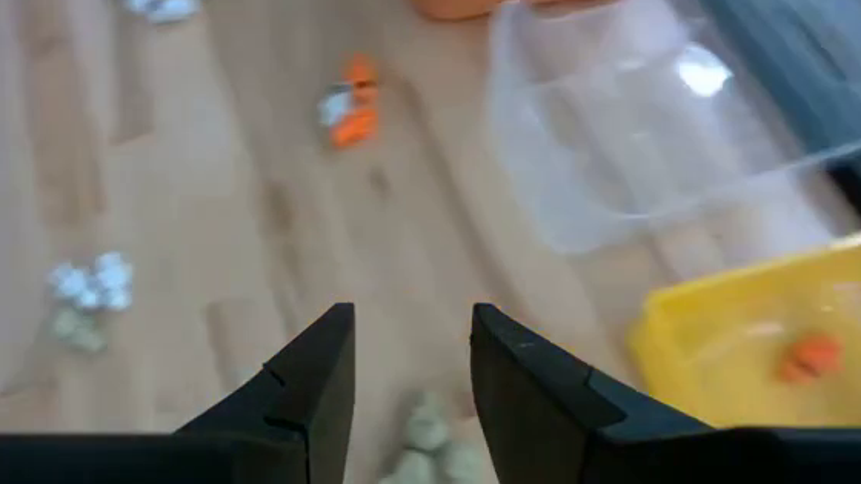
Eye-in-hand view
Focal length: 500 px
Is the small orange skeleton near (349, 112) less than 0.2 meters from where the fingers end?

no

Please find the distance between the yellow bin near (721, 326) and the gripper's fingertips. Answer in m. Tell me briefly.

Around 0.261 meters to the yellow bin.

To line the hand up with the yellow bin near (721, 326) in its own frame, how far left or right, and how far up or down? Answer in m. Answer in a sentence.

Shift 0.190 meters to the right and 0.088 meters down.

